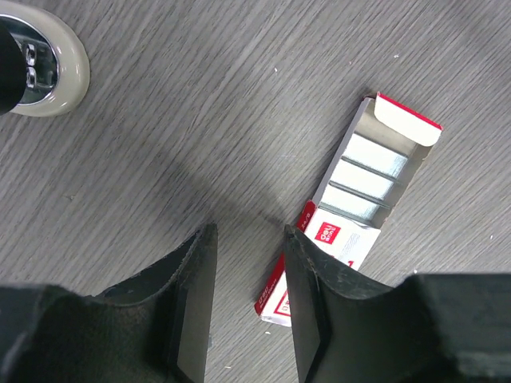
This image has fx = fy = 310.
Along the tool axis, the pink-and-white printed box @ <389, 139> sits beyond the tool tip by 32 mm.
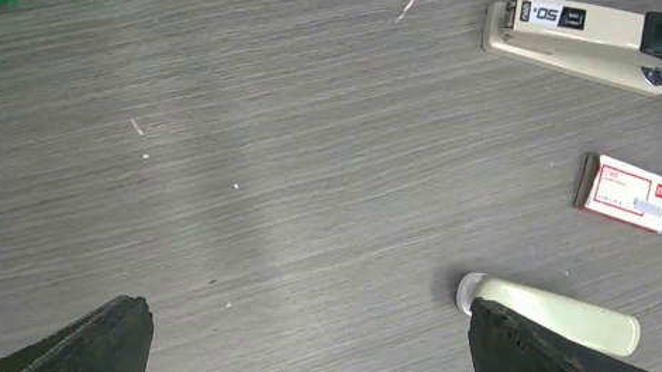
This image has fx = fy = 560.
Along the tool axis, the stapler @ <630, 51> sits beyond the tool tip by 225 mm.
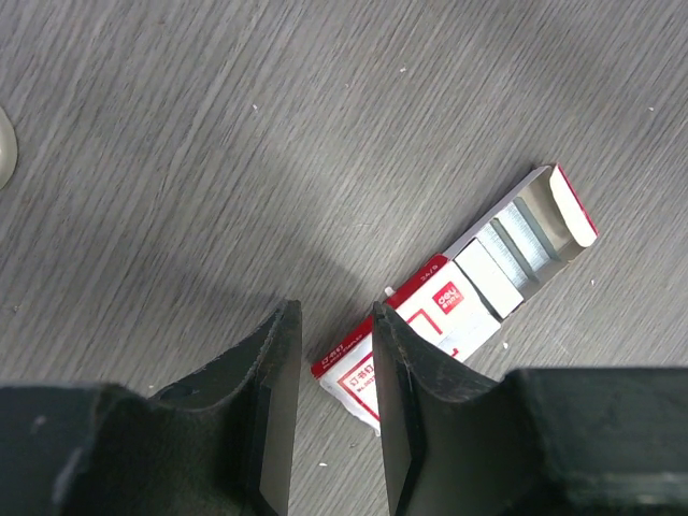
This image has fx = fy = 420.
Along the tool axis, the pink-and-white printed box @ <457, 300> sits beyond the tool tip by 10 mm.
